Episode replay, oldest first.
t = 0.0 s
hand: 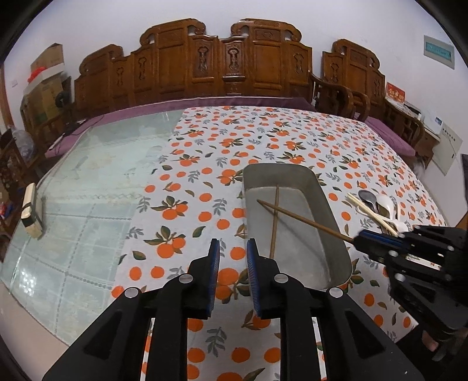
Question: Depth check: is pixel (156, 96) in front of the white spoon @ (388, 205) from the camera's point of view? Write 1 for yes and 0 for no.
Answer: 0

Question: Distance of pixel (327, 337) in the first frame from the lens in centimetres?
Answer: 4.7

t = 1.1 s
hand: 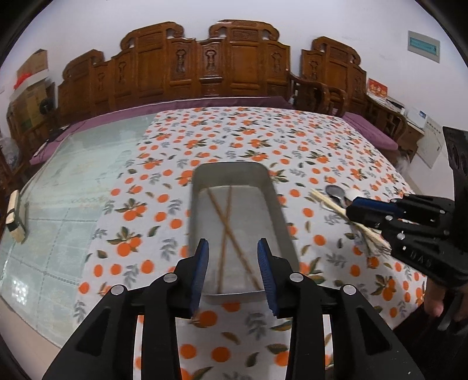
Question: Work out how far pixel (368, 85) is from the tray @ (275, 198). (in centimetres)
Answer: 182.3

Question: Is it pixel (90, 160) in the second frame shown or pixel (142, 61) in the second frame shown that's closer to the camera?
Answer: pixel (90, 160) in the second frame shown

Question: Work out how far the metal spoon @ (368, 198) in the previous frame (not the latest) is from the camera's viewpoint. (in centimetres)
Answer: 30.3

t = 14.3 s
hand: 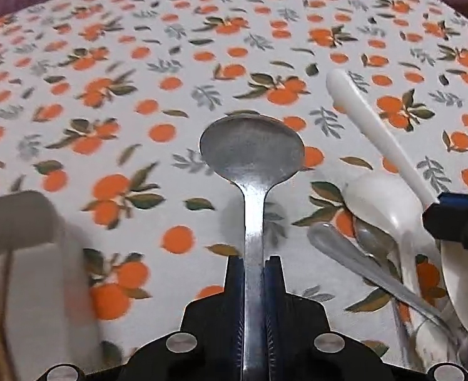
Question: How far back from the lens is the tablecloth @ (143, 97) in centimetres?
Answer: 34.1

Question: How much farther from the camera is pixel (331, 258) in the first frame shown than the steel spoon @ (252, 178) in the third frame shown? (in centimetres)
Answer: 7.4

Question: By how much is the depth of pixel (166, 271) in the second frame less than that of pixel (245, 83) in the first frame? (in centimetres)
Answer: 88.3

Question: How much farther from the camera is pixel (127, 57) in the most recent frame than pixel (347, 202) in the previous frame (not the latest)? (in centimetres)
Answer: 7.9

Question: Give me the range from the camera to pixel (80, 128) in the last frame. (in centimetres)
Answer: 31.9

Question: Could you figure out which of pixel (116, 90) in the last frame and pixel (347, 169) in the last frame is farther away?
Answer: pixel (116, 90) in the last frame

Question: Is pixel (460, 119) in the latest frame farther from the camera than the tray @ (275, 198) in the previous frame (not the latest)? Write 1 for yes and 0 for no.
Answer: 1

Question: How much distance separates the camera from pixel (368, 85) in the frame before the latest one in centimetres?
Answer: 107.8

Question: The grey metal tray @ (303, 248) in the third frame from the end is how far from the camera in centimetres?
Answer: 24.3

